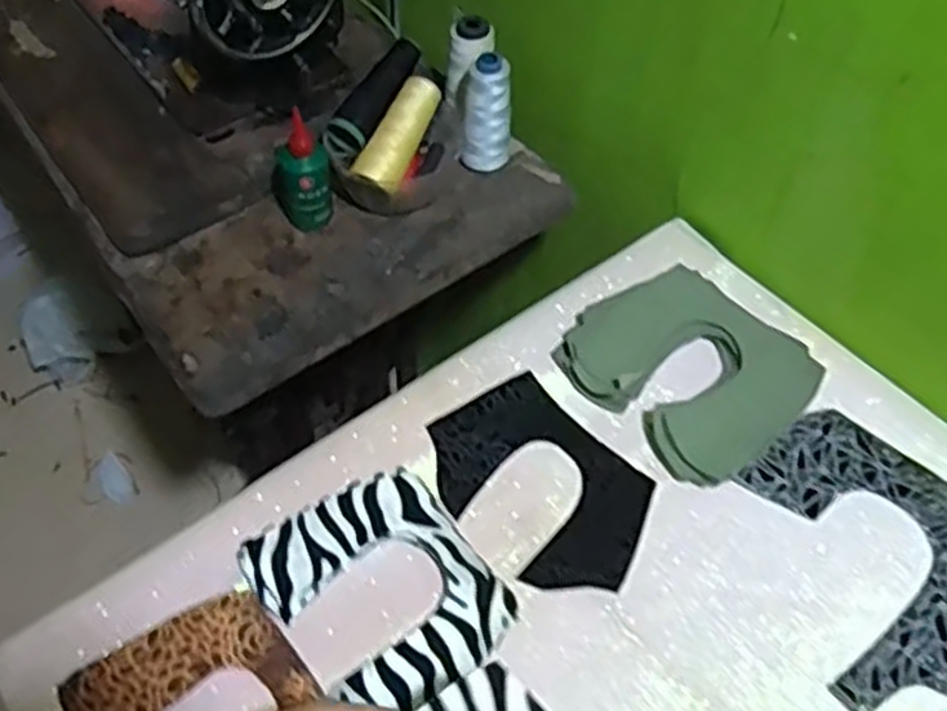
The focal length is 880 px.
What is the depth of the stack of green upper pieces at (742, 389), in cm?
65.4
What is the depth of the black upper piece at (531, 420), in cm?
61.7
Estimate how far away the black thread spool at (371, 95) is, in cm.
79.0
